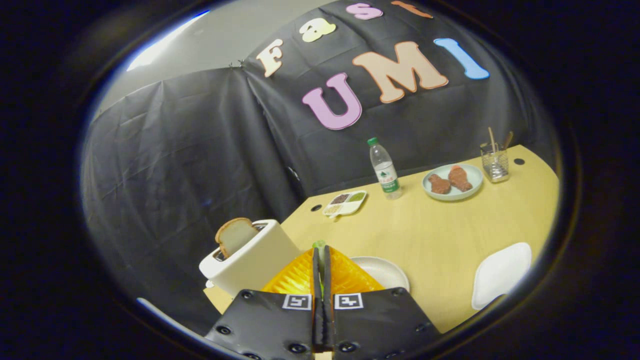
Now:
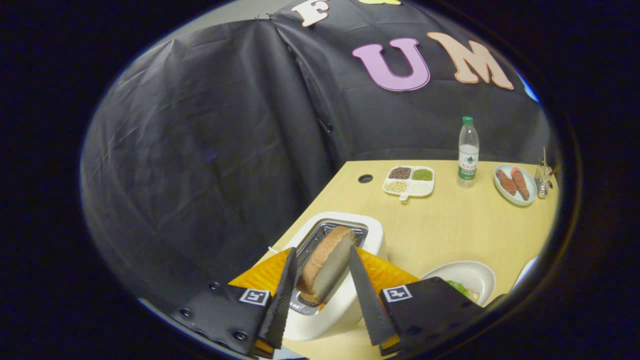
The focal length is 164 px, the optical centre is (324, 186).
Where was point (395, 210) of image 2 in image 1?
[328, 227]
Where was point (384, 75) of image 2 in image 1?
[327, 116]
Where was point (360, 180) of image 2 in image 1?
[312, 209]
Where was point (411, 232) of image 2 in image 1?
[333, 240]
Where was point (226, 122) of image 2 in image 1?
[211, 170]
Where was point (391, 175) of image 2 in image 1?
[332, 202]
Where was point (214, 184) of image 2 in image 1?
[204, 216]
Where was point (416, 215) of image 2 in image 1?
[341, 228]
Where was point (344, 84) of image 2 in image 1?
[300, 131]
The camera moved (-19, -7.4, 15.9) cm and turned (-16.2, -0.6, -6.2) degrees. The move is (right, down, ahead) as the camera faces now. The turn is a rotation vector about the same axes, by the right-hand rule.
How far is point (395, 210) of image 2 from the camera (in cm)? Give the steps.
In image 1: (328, 227)
Lens distortion: too large to triangulate
Depth ≈ 42.1 cm
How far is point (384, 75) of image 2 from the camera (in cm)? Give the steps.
In image 1: (327, 116)
Lens distortion: too large to triangulate
Depth ≈ 56.1 cm
